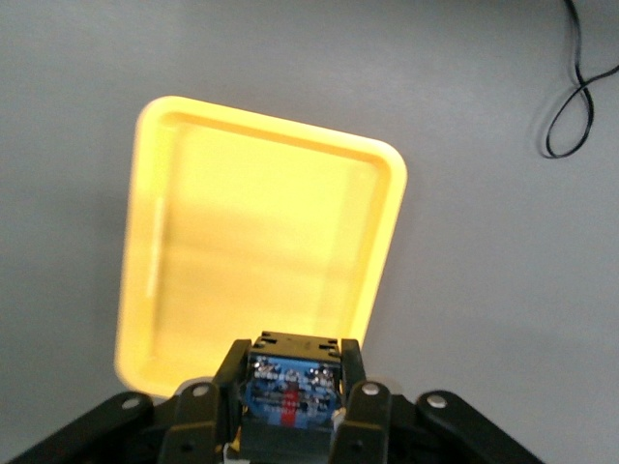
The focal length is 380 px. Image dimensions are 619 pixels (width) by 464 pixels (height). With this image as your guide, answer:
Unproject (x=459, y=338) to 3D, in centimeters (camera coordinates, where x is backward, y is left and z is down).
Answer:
(-44.2, -17.5, 12.5)

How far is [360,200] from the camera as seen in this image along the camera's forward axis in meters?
0.40

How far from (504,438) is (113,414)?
104mm

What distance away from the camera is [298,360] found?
136 mm

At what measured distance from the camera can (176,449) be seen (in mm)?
84

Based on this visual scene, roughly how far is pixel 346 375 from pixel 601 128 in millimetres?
413

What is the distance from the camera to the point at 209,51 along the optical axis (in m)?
0.37

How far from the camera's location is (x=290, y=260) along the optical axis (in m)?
0.42

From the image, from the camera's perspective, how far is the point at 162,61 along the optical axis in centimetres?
37.3

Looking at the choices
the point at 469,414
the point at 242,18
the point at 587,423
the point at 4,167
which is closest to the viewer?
the point at 469,414

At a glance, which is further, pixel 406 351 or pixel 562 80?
pixel 406 351

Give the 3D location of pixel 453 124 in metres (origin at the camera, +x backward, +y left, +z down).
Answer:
(-0.384, -0.145, -0.113)

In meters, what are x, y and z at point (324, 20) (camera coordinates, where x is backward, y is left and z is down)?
(-0.362, -0.012, -0.207)

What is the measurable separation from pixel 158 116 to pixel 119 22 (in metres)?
0.10

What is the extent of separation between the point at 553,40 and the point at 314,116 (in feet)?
0.80

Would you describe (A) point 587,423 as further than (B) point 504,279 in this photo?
Yes

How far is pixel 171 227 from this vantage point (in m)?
0.41

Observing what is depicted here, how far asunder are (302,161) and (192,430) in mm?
328

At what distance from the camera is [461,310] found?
434 millimetres

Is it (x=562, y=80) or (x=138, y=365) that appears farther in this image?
(x=138, y=365)

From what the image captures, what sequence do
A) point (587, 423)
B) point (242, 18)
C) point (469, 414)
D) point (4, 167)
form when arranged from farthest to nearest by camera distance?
point (587, 423), point (4, 167), point (242, 18), point (469, 414)

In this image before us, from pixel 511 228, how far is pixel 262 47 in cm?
32.5

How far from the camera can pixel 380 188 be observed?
39.2 cm
